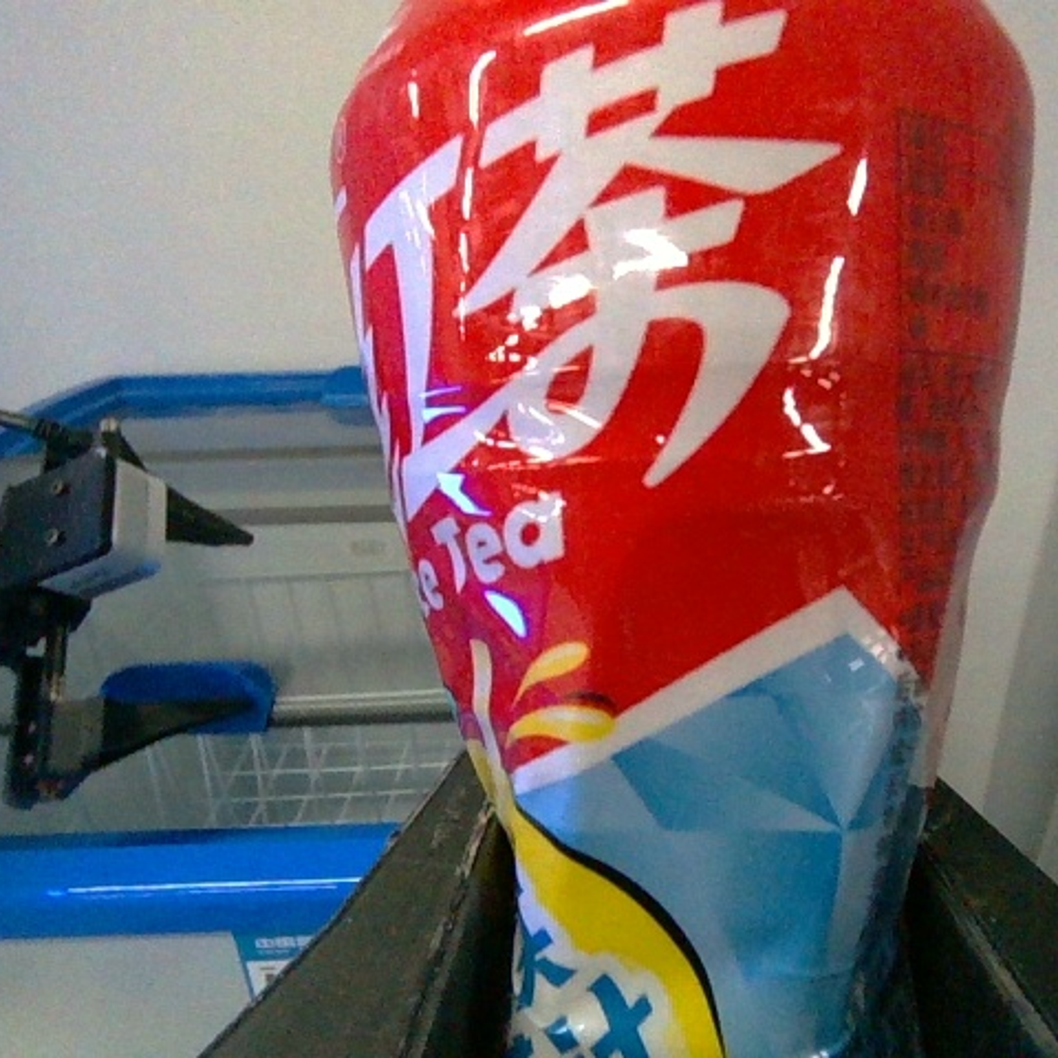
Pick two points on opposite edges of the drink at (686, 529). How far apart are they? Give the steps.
Actual size ~ 4.5 cm
Edge pixels: (404, 529), (975, 529)
Apparent size = 975 - 404 = 571 px
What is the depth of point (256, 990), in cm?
29.1
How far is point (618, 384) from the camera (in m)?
0.062
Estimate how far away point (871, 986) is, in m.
0.071
